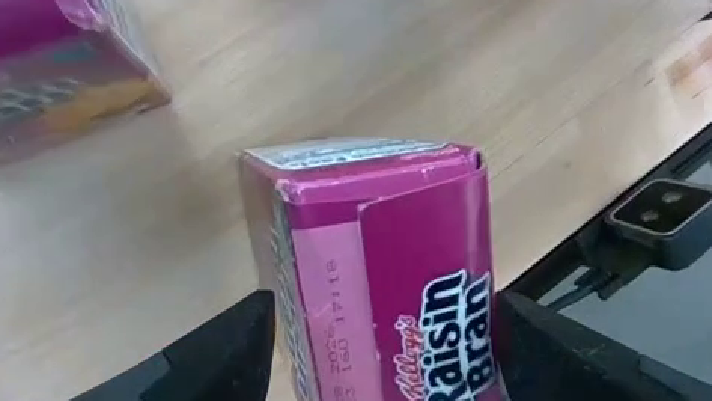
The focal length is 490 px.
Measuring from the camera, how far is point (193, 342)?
75 mm

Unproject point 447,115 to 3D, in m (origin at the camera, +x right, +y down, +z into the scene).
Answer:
(0.043, -0.039, 0.231)

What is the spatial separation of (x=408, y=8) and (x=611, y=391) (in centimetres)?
18.8

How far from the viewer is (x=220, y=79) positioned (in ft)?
0.655

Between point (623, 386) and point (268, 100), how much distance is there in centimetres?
17.3

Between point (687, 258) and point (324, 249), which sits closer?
point (324, 249)

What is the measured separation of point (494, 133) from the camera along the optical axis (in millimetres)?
239

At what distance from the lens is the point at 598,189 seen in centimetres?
30.9

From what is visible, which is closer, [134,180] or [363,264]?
[363,264]

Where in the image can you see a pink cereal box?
(374, 309)

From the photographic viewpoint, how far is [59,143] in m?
0.180

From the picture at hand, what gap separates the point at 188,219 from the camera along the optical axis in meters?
0.204

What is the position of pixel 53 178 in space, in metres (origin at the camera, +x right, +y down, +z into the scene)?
(-0.117, -0.008, 0.186)

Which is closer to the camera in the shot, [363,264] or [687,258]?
[363,264]

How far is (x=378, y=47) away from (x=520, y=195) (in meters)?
0.132

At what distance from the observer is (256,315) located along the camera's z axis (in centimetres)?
8.8

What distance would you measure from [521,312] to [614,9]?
0.705 feet

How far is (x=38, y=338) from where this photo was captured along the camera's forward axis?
0.192 m
